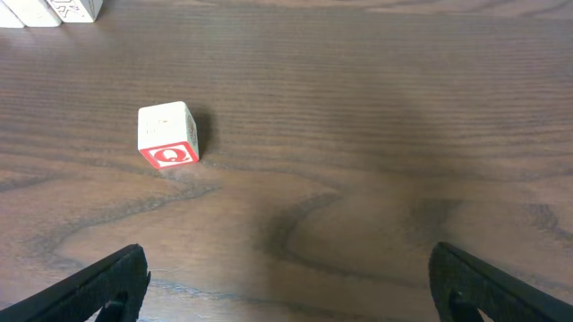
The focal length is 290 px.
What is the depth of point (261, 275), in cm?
16.8
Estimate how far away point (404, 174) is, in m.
0.20
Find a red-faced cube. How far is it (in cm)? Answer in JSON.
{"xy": [167, 134], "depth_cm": 17.6}
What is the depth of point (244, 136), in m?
0.21
